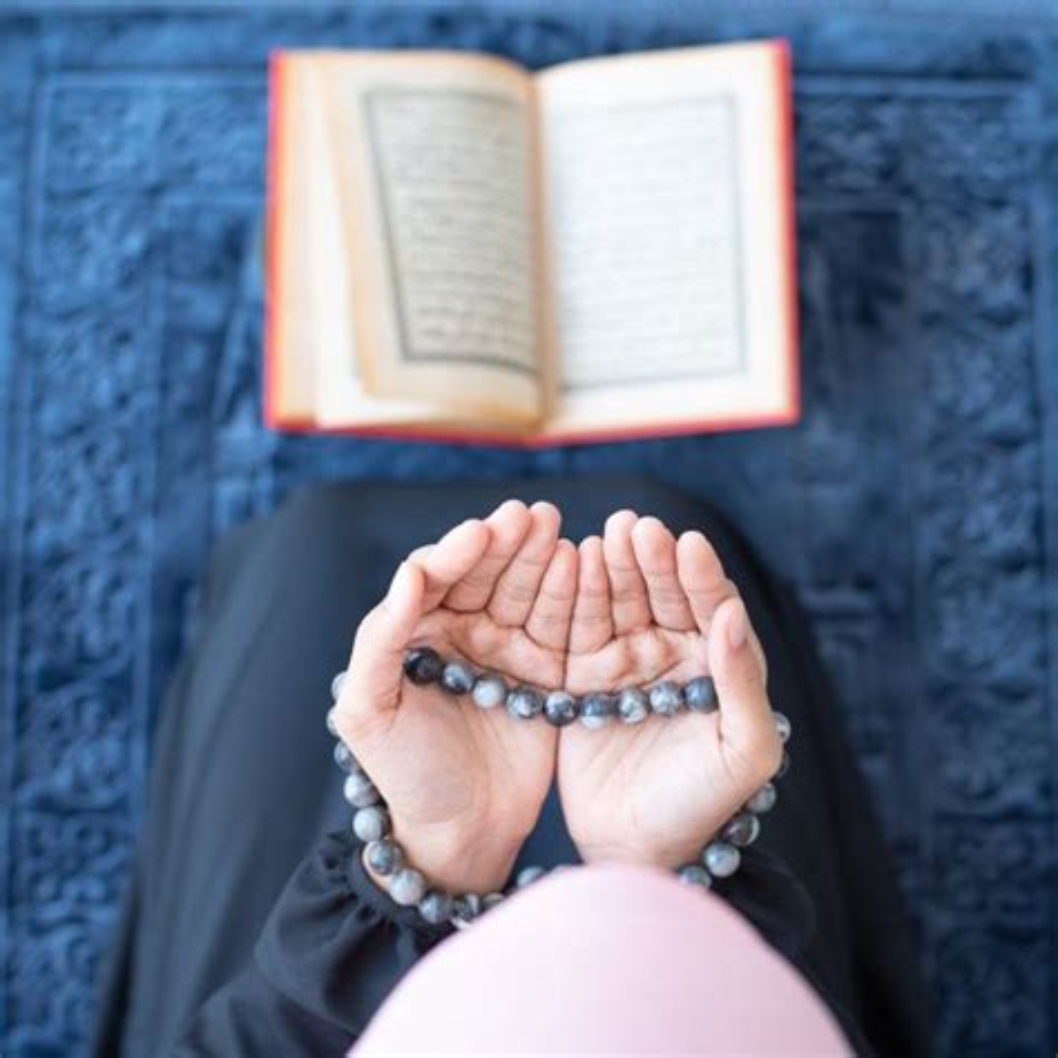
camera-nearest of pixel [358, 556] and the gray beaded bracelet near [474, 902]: gray beaded bracelet near [474, 902]
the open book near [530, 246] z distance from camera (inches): 47
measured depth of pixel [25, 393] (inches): 50
